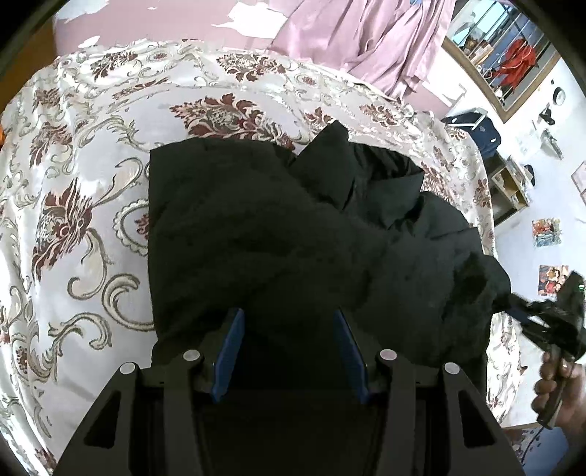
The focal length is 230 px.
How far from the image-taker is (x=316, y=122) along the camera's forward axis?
0.481 meters

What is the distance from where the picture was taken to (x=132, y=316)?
13.7 cm

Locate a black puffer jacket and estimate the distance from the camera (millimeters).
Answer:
(274,237), 164 millimeters

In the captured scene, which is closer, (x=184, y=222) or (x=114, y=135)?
(x=184, y=222)

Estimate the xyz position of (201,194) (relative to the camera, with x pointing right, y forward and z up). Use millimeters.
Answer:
(-68, 162, 47)

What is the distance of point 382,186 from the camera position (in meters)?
0.301

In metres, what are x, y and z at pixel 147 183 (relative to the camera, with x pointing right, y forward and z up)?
(-0.141, 0.183, 0.070)

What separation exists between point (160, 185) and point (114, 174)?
0.086 metres

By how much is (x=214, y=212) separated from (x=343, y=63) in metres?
0.965

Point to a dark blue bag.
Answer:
(480, 131)

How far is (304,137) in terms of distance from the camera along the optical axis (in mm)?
351

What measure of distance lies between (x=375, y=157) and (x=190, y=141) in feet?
0.893

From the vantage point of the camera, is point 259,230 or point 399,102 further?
point 399,102

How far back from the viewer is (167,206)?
15.3 centimetres

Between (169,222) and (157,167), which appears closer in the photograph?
(169,222)

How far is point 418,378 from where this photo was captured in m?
0.065

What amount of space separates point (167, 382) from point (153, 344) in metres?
0.099

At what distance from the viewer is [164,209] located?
0.152 metres

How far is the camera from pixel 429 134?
81.2cm

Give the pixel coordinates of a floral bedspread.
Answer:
(91, 182)
